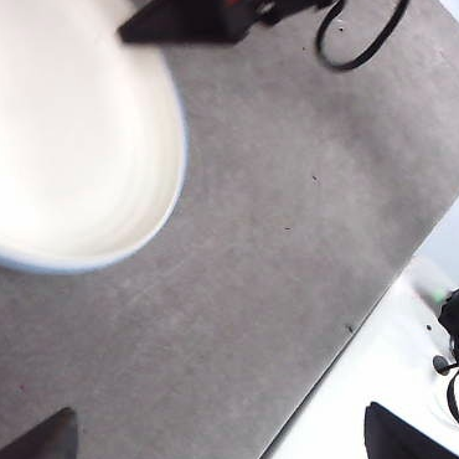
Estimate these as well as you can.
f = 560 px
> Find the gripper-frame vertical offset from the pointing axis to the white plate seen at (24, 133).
Move 1.5 in up.
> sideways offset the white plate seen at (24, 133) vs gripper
Should be 4.8 in left.
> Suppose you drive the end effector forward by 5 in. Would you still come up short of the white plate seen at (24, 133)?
Yep.
